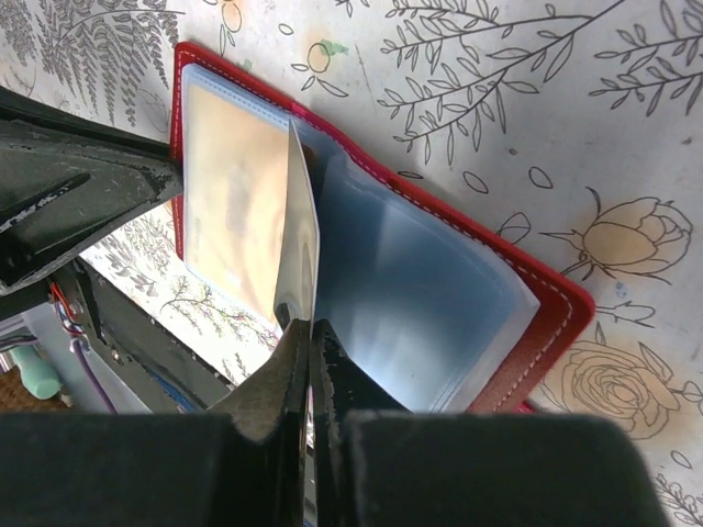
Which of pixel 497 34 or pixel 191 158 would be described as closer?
pixel 497 34

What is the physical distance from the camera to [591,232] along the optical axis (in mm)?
106

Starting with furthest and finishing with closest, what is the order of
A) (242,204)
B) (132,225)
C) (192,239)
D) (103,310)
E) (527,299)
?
(103,310) → (132,225) → (192,239) → (242,204) → (527,299)

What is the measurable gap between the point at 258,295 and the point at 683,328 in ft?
0.446

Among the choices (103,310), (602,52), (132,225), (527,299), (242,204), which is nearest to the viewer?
(602,52)

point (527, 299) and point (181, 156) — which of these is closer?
point (527, 299)

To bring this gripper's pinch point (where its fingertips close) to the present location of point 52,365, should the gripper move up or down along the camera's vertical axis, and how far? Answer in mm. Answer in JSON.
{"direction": "down", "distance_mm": 137}

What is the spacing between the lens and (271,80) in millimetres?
150

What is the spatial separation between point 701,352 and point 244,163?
134 mm

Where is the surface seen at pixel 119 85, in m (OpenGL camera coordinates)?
(-0.109, 0.084, -0.215)

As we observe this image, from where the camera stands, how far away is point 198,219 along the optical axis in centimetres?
18.9

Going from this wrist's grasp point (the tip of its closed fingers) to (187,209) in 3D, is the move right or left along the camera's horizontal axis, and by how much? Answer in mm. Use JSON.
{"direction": "left", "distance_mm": 55}

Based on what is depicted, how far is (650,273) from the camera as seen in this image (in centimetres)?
10.2

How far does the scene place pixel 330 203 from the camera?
0.460 ft

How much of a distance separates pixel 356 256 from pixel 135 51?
0.460 feet

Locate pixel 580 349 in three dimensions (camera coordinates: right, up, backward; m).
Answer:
(0.055, -0.021, -0.118)

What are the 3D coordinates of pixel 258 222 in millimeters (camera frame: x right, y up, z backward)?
(-33, 15, -168)

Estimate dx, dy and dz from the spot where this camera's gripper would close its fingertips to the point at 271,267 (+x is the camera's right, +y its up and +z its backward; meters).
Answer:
(-0.017, 0.019, -0.025)

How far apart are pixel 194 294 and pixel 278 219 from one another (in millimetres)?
114

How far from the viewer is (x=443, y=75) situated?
113 mm

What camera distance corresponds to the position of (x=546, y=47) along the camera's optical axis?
97 millimetres

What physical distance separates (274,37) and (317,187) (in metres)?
0.047

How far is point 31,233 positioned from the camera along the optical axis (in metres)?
0.177

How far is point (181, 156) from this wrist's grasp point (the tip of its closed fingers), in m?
0.093

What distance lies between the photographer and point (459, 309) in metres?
0.124

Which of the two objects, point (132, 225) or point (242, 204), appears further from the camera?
point (132, 225)

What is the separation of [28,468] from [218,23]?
15.9cm
